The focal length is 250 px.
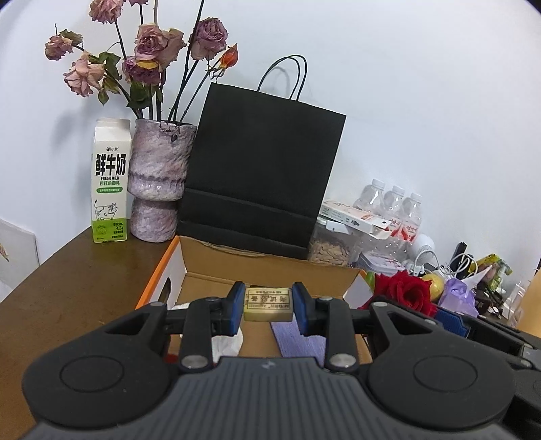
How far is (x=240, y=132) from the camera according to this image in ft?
1.377

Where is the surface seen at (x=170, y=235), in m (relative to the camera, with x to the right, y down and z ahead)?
(-0.205, 0.019, 0.494)

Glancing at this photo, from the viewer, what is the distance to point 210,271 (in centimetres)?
40.9

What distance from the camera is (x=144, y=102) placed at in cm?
37.8

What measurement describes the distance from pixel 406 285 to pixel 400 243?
495 millimetres

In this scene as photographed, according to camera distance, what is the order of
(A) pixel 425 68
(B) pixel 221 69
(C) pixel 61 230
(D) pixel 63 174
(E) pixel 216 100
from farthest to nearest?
1. (C) pixel 61 230
2. (D) pixel 63 174
3. (A) pixel 425 68
4. (E) pixel 216 100
5. (B) pixel 221 69

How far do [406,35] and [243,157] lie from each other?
0.539 m

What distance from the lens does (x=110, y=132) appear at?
0.362m

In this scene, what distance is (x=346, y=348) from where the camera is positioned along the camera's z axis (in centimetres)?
6.5

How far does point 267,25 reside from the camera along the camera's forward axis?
431 millimetres

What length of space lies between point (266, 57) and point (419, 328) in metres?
0.562

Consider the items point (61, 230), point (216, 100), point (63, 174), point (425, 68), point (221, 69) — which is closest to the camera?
point (221, 69)

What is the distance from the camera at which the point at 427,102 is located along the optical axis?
0.501 meters

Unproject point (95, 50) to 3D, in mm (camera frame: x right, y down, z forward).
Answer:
(-444, -446, 406)

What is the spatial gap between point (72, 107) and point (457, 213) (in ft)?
3.721

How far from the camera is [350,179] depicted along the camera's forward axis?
568 millimetres

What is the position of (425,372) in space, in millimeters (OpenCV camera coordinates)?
(40, 38, 47)

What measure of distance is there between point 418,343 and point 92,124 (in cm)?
70.2

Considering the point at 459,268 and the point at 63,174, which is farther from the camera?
the point at 459,268

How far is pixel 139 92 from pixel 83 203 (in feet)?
1.208

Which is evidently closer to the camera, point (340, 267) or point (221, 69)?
point (221, 69)

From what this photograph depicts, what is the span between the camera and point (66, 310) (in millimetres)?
241

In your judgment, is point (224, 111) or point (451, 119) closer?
point (224, 111)
